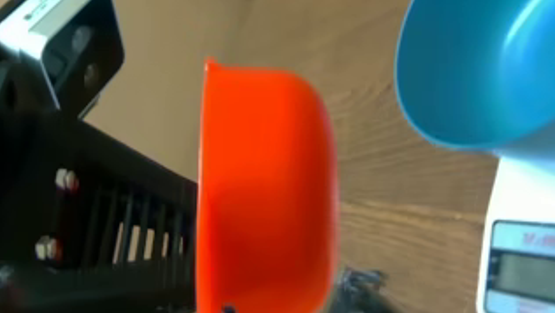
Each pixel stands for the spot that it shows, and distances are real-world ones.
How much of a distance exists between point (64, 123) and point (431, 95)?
25.8 centimetres

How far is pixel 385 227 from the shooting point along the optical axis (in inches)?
19.54

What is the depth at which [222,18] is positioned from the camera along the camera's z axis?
1.05 meters

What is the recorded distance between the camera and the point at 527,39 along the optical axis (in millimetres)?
372

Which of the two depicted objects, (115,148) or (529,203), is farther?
(529,203)

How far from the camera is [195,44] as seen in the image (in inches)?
40.68

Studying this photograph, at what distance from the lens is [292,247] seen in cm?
11.7

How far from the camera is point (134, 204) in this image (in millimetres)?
169

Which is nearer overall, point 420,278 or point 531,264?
point 531,264

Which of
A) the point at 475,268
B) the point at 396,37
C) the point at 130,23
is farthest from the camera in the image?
the point at 130,23

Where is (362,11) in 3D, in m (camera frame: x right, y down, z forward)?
(0.096, -0.167, 0.669)

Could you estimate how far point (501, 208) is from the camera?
1.224ft

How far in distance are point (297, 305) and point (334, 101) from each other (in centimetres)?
53.6

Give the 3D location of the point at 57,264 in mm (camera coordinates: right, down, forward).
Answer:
(-58, 29, 146)

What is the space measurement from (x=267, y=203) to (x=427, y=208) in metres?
0.37

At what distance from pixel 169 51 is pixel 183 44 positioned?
3.1 cm

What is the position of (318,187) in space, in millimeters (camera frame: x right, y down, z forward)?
(8, 6, 120)

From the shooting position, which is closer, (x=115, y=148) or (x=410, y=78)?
(x=115, y=148)

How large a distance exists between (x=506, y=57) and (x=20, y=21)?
304 mm

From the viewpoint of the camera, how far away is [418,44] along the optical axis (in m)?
0.38

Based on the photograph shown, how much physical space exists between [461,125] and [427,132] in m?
0.04

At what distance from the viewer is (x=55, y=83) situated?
17.7cm

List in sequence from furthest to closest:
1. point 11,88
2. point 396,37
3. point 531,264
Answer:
point 396,37 > point 531,264 > point 11,88
